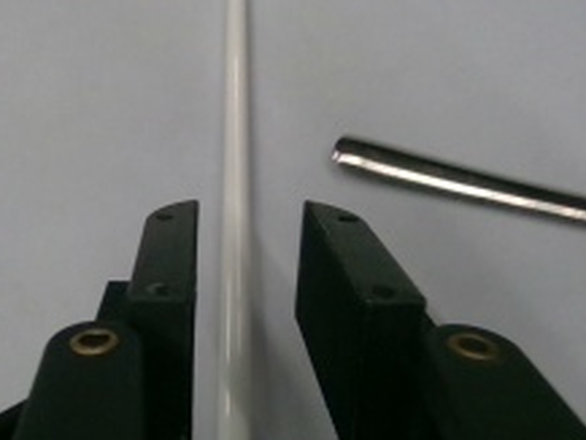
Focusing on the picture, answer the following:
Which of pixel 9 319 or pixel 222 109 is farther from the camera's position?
pixel 222 109

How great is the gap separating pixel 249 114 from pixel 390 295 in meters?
0.088

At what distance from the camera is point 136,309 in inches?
2.82

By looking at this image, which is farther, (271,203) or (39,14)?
(39,14)

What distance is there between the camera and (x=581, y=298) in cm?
13.5

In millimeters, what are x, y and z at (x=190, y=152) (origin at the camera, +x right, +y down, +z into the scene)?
(-26, -17, 146)

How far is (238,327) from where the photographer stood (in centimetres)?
12.9

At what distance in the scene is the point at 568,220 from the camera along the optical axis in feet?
0.467

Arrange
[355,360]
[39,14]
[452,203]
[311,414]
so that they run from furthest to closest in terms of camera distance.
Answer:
[39,14], [452,203], [311,414], [355,360]

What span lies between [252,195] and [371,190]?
2.8cm

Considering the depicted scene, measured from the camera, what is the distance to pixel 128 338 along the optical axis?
0.068 meters

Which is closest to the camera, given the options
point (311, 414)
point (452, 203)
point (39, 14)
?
point (311, 414)

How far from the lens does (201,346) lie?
0.128 m

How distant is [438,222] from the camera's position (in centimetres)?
14.1

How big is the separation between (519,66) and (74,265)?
0.122m

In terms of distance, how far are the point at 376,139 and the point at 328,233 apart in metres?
0.065

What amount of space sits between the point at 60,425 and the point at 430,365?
0.040 metres

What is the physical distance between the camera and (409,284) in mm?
78

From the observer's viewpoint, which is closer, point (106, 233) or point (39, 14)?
point (106, 233)

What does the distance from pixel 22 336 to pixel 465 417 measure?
0.332 ft

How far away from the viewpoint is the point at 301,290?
10.2cm

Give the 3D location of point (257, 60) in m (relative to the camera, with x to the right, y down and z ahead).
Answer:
(-0.010, -0.043, 0.159)

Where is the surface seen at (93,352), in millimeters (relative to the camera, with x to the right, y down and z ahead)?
(-23, 15, 65)
